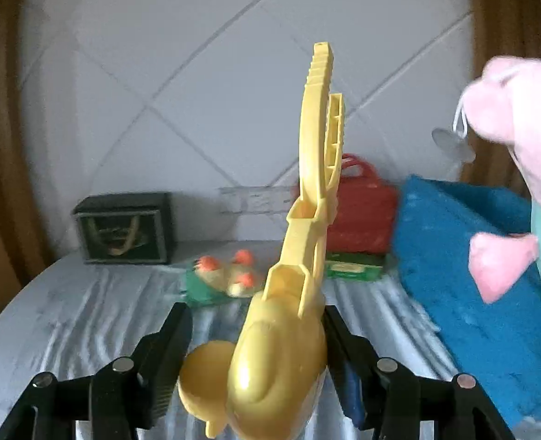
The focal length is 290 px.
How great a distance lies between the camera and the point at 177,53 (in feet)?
2.077

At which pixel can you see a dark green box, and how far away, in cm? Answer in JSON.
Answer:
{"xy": [126, 229], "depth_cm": 68.8}

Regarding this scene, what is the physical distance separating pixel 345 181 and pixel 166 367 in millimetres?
715

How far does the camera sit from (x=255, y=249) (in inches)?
33.57

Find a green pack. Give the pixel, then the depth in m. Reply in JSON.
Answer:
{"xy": [353, 269], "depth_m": 0.717}

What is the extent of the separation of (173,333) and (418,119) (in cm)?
96.8

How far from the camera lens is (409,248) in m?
0.613

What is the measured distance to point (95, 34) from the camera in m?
0.550

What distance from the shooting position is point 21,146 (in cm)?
59.3

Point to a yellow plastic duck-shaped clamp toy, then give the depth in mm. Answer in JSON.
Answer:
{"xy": [281, 368], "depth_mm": 73}

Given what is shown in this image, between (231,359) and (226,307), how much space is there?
557 millimetres

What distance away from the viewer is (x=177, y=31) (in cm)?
60.4

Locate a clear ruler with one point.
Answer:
[253, 199]

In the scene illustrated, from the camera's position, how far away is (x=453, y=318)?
0.443 meters

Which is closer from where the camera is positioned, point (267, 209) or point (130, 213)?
point (130, 213)

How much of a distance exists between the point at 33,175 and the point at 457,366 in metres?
1.248

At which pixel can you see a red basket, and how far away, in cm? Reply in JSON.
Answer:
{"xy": [360, 211], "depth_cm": 73.2}

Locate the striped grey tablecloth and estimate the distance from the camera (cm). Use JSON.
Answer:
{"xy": [91, 341], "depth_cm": 47.5}

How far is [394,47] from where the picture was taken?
27.53 inches

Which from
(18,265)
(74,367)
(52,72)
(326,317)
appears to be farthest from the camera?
(18,265)

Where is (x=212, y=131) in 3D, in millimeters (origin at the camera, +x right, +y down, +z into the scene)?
(-157, -244, 746)

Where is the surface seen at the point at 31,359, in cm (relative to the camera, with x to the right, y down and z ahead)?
(-50.4, 28.9, 38.6)

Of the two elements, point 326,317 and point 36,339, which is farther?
point 36,339
